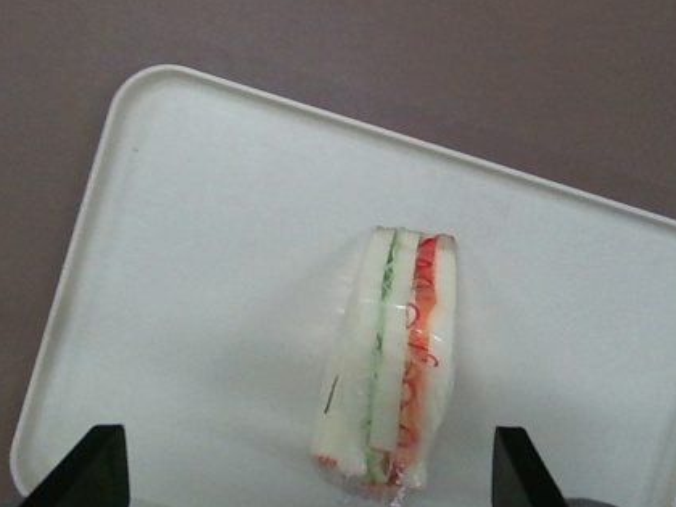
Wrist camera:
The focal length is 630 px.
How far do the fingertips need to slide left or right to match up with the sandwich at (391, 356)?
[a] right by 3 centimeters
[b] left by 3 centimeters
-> [a] right by 3 centimeters
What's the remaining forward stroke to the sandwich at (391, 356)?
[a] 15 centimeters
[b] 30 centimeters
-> [a] 15 centimeters
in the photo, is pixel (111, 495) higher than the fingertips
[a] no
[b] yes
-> [a] no
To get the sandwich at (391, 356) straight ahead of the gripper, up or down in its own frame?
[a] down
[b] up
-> [a] down
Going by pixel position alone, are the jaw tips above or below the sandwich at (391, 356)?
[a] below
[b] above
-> [a] below
